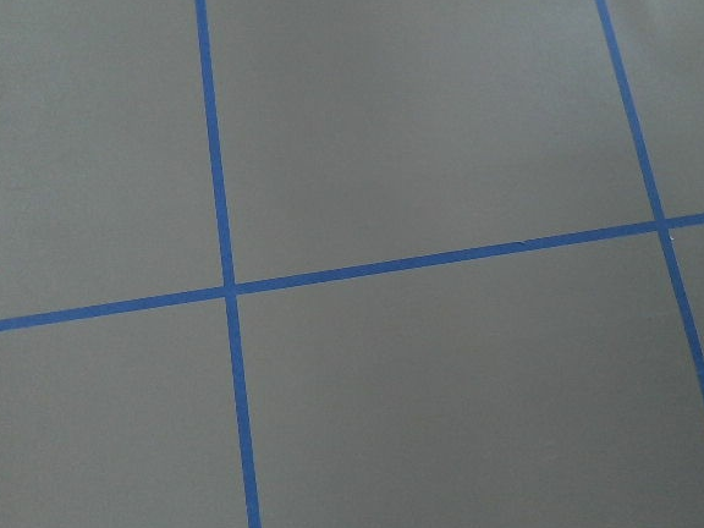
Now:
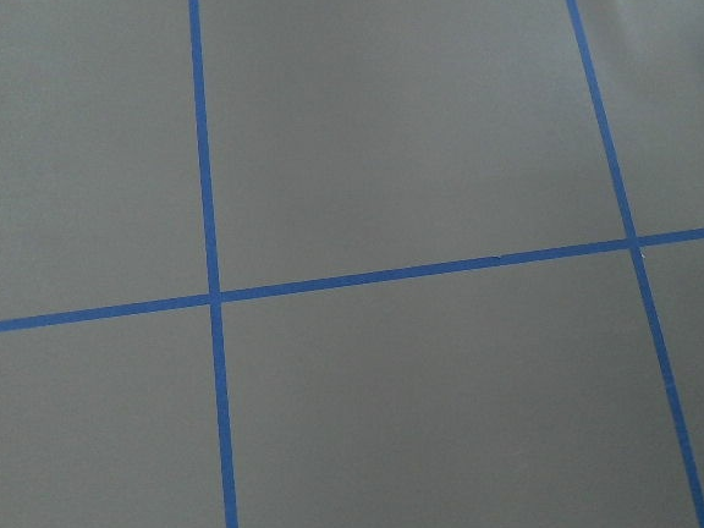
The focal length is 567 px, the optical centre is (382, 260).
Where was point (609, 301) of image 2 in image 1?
[638, 286]
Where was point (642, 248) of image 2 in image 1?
[670, 230]
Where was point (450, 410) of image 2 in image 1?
[475, 401]
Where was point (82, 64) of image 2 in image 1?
[84, 49]
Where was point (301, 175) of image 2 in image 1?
[315, 161]
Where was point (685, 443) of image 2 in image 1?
out of view
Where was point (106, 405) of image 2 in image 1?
[122, 403]
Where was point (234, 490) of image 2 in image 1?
[255, 488]
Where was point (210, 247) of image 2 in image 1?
[224, 238]
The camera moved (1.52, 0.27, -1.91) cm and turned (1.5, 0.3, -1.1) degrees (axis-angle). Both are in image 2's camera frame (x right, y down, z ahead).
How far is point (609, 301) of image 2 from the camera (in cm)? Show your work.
Match in image 1: (638, 286)
Lens distortion: small
Corrected for the turn = (638, 286) rotated by (-1.5, -0.3, 1.1) degrees = (634, 306)
Parallax in x = 634 - 609 = 25 px
Pixels from centre = 634 - 382 = 252 px
Depth = (focal length * move right - pixels from centre * move ahead) / parallax = (567 * 1.52 - 252 * (-1.91)) / 25 = (861.84 - (-481.32)) / 25 = 1343.16 / 25 = 53.7 cm
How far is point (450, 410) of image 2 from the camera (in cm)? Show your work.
Match in image 1: (475, 401)
Lens distortion: small
Corrected for the turn = (475, 401) rotated by (-1.5, -0.3, 1.1) degrees = (470, 418)
Parallax in x = 470 - 450 = 20 px
Pixels from centre = 470 - 382 = 88 px
Depth = (focal length * move right - pixels from centre * move ahead) / parallax = (567 * 1.52 - 88 * (-1.91)) / 20 = (861.84 - (-168.08)) / 20 = 1029.92 / 20 = 51.5 cm
